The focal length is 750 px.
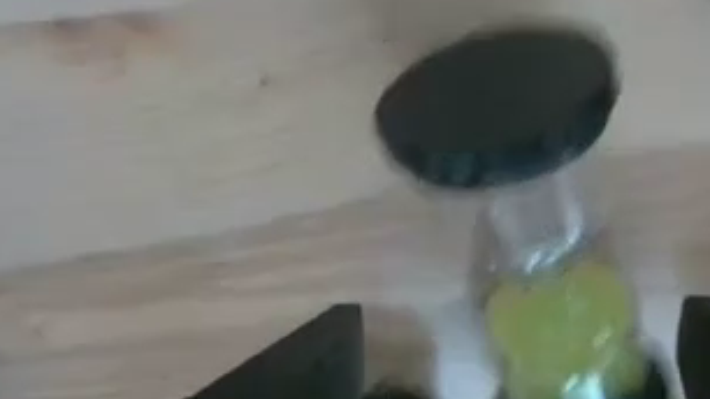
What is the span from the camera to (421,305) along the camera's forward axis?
0.658ft

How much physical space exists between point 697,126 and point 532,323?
0.061m

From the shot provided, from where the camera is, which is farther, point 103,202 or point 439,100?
point 103,202

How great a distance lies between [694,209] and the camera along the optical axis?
18.4 cm

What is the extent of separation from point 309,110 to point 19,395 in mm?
118

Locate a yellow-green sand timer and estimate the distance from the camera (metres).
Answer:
(541, 281), 0.171 metres

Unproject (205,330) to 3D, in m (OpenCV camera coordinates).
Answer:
(-0.038, 0.034, 0.203)

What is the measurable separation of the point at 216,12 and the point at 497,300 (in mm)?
90

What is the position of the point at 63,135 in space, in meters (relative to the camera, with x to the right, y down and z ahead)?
(-0.061, -0.014, 0.170)

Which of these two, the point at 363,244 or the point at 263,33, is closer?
the point at 263,33

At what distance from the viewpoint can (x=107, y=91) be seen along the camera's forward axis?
16.4 cm

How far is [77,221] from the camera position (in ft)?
0.601

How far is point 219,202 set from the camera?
18.1cm

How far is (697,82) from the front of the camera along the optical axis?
0.163 m

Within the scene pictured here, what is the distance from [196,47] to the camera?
15.9 centimetres

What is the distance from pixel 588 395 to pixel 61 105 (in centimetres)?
13.0

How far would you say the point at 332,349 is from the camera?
8.8cm

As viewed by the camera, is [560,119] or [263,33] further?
[263,33]
